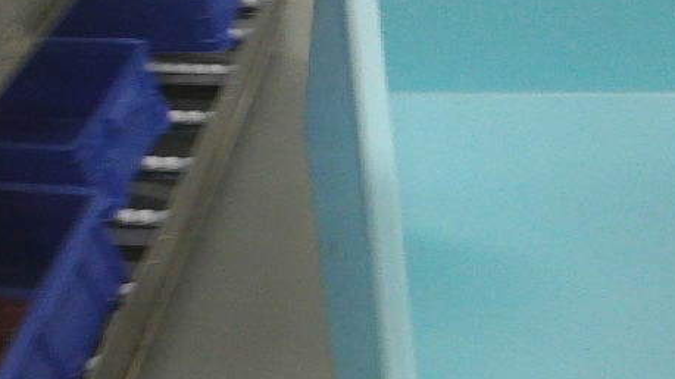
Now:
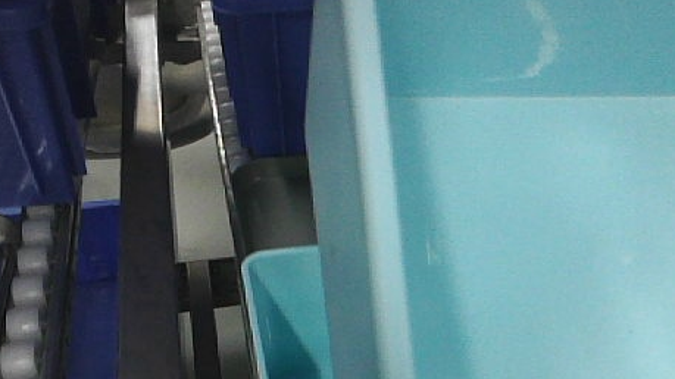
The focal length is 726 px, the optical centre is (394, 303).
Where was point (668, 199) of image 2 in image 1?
[662, 194]
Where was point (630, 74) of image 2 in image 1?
[624, 70]
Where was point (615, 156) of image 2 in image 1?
[610, 151]
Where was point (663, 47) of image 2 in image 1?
[658, 44]
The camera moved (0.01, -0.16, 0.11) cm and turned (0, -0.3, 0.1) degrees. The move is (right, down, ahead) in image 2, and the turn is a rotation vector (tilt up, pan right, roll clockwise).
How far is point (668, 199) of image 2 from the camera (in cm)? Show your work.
Match in image 1: (662, 194)
Lens distortion: small
Without the rotation = (662, 194) rotated by (0, 0.3, -0.1) degrees = (666, 193)
Parallax in y = 193 - 199 = -6 px, too small to triangulate
Depth ≈ 21.6 cm
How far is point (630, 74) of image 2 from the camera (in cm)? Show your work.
Match in image 1: (624, 70)
Lens distortion: small
Without the rotation = (624, 70) rotated by (0, 0.3, -0.1) degrees = (628, 69)
Parallax in y = 69 - 74 = -5 px, too small to triangulate
Depth ≈ 22.5 cm
